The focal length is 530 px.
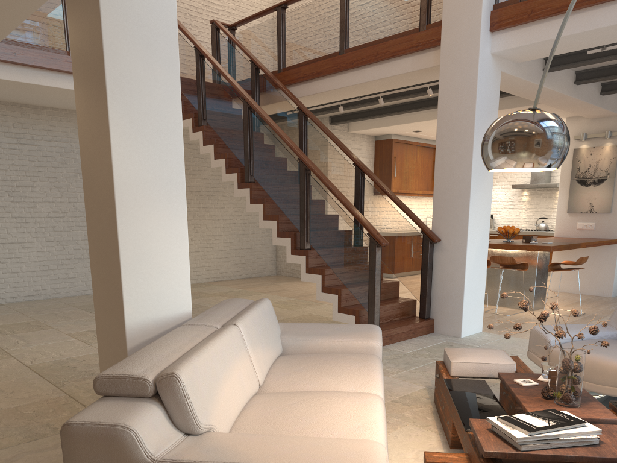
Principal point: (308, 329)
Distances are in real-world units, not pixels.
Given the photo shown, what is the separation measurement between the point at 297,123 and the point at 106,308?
15.3 ft

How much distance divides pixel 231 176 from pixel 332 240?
1.88 metres

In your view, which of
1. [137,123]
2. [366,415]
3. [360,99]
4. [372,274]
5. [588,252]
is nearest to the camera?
[366,415]

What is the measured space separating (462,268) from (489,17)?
2430mm

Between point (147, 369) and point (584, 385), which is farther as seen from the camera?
point (584, 385)

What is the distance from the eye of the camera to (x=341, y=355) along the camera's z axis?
133 inches

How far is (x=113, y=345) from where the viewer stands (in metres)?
3.22

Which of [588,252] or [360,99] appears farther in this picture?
[588,252]

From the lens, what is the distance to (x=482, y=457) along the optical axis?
88.8 inches

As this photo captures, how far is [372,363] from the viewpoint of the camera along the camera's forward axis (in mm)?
3195

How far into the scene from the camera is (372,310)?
207 inches

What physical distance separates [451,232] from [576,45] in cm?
203

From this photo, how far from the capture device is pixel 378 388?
2865mm

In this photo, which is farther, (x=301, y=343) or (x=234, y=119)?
(x=234, y=119)

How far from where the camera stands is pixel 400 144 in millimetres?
10452

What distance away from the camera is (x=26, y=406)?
371 centimetres

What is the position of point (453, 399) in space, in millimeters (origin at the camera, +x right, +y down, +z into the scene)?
(806, 389, 2923)

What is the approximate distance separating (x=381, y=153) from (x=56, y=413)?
8.62 metres

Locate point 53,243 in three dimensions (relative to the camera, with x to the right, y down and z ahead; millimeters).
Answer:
(-3975, -1342, 8182)

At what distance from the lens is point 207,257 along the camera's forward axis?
10.1 m

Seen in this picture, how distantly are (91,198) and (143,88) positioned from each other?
70 centimetres

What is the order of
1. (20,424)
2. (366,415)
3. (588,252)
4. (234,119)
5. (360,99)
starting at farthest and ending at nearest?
1. (588,252)
2. (360,99)
3. (234,119)
4. (20,424)
5. (366,415)

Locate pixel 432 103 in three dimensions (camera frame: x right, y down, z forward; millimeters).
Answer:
(1912, -3480, 8111)
